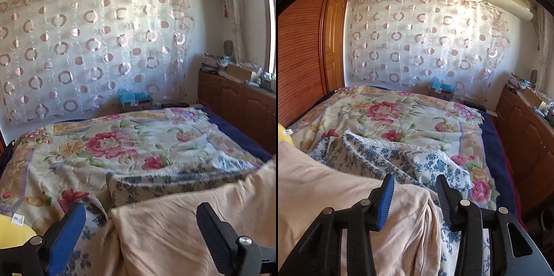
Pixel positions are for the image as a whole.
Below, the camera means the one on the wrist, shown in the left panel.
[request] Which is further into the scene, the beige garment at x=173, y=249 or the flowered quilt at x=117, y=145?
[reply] The flowered quilt
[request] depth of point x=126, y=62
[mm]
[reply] 1734 millimeters
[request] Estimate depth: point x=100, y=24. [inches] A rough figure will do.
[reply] 57 inches
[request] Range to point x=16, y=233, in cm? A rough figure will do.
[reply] 27 centimeters
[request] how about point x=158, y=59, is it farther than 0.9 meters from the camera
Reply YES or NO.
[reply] YES
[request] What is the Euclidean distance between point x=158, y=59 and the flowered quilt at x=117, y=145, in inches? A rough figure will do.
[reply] 51 inches
